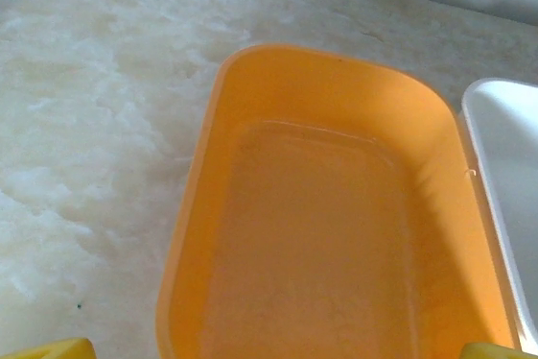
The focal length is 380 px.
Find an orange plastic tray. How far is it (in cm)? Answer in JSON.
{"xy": [330, 282], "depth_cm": 24.0}
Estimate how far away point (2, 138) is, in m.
0.257
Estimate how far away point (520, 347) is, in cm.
17.0
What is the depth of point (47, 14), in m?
0.335
